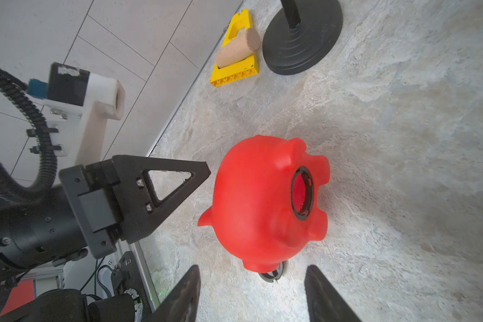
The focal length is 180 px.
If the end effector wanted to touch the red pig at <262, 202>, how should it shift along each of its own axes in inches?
0.3 in right, 0.3 in up and 1.9 in forward

